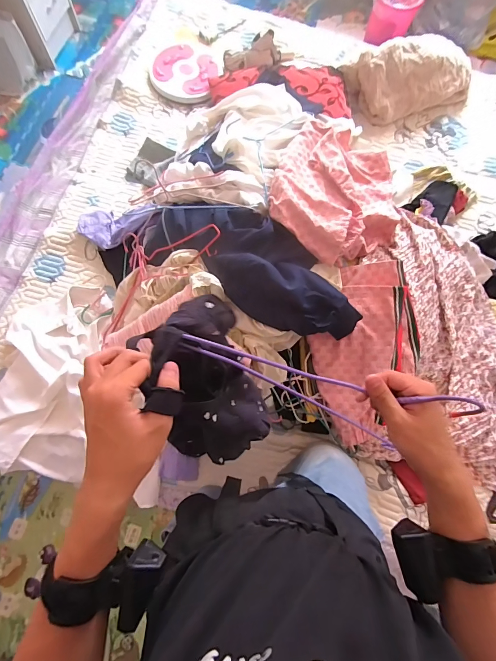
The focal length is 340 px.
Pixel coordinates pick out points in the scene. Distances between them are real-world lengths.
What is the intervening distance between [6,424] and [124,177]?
793 millimetres

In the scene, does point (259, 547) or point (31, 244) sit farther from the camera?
point (31, 244)

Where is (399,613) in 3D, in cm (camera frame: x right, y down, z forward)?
(12.5, 23.3, 28.3)

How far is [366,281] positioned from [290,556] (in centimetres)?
64.6

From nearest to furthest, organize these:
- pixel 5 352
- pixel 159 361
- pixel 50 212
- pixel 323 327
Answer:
pixel 159 361, pixel 323 327, pixel 5 352, pixel 50 212

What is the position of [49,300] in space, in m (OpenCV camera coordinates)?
(-0.549, -0.082, 0.949)

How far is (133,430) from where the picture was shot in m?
0.293

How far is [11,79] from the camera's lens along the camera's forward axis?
1.604 m

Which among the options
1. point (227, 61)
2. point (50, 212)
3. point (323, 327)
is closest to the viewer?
point (323, 327)

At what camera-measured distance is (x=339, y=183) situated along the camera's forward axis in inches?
35.00

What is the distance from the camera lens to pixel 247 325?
734 millimetres

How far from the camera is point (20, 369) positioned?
862 mm

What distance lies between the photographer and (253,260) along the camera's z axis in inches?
27.07

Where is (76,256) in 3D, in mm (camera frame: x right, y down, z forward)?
(-504, -217, 1008)

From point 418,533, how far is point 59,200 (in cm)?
119.7

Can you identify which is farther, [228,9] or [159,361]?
[228,9]

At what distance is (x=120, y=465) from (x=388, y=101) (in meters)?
1.399

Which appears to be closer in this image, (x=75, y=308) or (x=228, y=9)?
(x=75, y=308)

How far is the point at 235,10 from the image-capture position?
4.356 ft

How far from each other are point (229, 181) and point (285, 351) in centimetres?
42.8

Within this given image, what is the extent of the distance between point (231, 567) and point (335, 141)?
1025mm

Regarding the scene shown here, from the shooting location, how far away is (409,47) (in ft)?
3.823

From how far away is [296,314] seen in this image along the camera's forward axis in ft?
2.364
